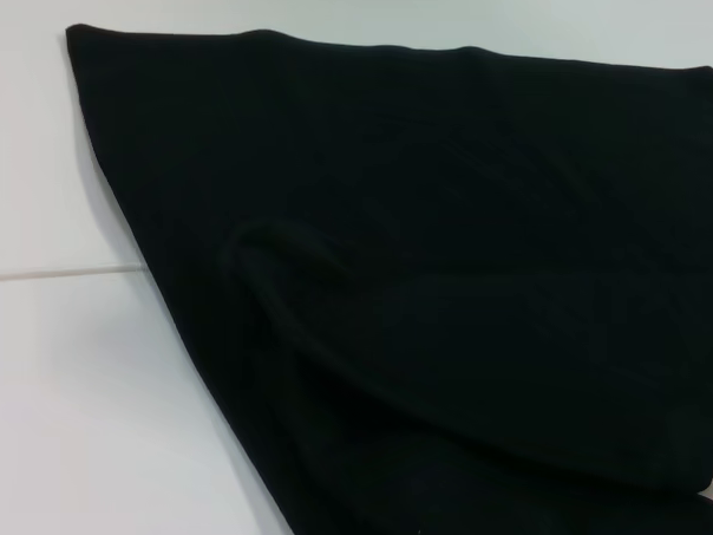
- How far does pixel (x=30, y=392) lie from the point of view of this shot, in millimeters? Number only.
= 239
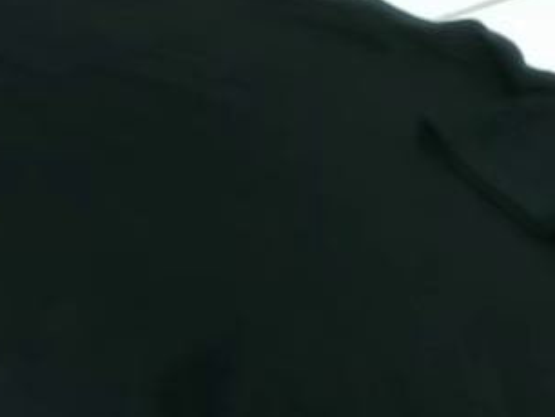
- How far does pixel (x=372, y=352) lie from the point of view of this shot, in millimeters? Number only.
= 370
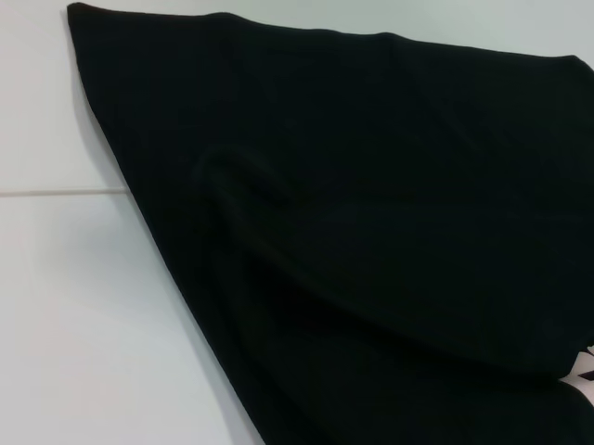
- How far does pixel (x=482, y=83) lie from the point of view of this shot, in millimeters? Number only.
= 488
